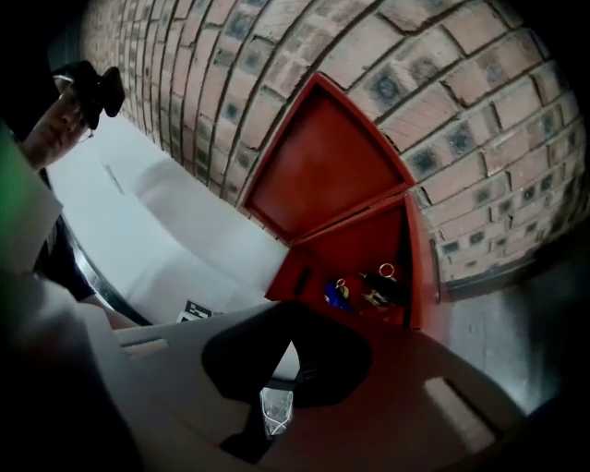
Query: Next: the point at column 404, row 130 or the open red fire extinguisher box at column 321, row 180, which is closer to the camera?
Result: point at column 404, row 130
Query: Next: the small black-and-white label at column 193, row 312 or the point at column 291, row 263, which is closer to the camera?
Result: small black-and-white label at column 193, row 312
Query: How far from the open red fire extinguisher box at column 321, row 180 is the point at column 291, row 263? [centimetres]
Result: 25.6
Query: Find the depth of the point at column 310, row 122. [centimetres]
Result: 16.6
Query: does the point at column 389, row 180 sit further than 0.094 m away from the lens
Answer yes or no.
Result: Yes
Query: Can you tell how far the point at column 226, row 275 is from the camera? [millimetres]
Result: 389
